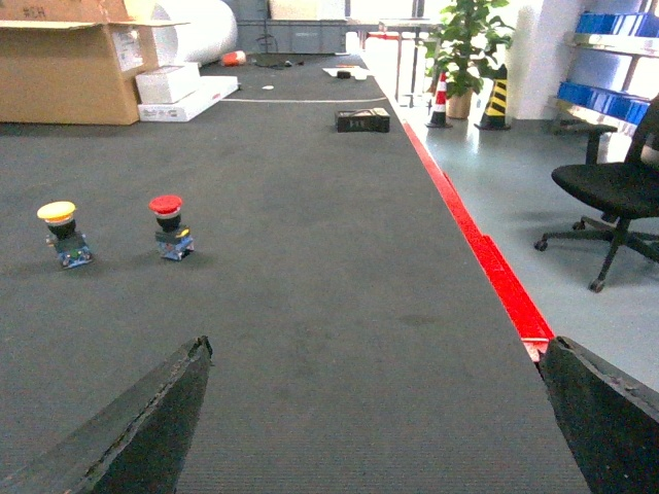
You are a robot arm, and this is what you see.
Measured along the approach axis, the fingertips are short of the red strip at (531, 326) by 27.4 centimeters.
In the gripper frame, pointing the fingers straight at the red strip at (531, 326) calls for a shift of 19.7 centimeters to the right and 21.9 centimeters down.
